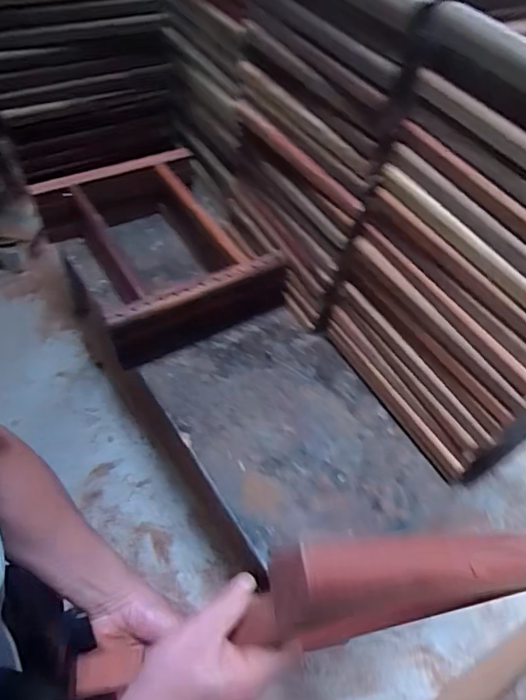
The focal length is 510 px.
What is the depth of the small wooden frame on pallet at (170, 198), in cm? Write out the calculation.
Endpoints: (129, 160), (206, 337)
True span: about 36.4 cm
Apparent span = sqrt((206 - 129)^2 + (337 - 160)^2) = 193 px
Depth = focal length * true span / apparent span = 510 * 36.4 / 193 = 96.2 cm
